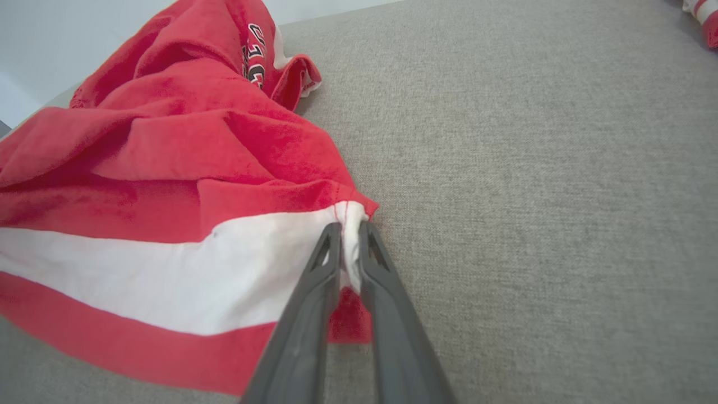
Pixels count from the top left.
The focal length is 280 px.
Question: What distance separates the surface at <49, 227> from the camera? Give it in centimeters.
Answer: Approximately 15.6 cm.

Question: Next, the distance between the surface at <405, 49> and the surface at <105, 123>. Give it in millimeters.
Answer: Approximately 193 mm.

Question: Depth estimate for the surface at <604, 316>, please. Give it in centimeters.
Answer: Approximately 8.8 cm.

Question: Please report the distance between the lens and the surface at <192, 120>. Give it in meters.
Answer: Approximately 0.114 m.

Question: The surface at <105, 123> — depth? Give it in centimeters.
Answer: Approximately 12.7 cm.

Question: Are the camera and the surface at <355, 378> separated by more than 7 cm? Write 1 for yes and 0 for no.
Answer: 1

